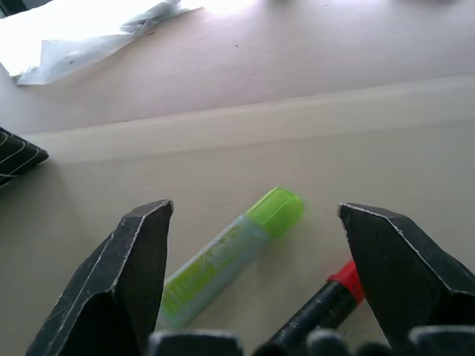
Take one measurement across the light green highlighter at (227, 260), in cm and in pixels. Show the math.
True size ≈ 2.2 cm
Endpoints: (210, 242), (238, 272)
Size in pixels = √((238 − 210)² + (272 − 242)²) = 41 px
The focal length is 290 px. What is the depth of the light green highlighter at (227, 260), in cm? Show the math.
Distance from the camera = focal length × true size ÷ size in pixels = 290 × 2.2 ÷ 41 = 15.6 cm
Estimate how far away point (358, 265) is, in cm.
8.9
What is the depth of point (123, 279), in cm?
6.0
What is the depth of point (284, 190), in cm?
17.4
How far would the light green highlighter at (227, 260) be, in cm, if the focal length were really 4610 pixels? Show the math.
Distance from the camera = focal length × true size ÷ size in pixels = 4610 × 2.2 ÷ 41 = 247.4 cm
